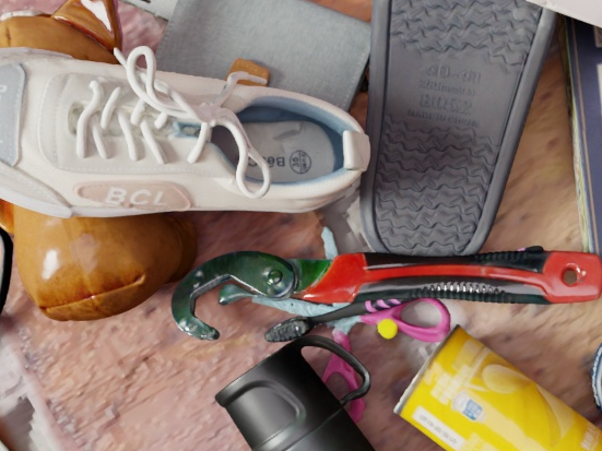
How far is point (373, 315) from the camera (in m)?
0.65
